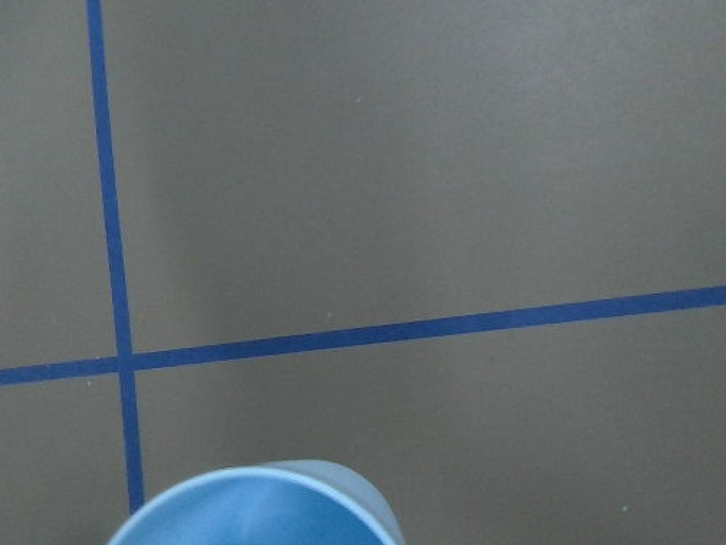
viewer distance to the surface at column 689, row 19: 36.3 centimeters.
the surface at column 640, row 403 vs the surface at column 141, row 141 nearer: The surface at column 640, row 403.
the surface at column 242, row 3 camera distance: 40.9 centimeters.
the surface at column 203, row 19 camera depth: 41.2 centimeters.
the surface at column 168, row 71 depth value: 41.3 centimeters.
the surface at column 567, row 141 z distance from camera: 36.9 centimeters.
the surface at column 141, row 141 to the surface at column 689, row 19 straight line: 32.7 centimeters.
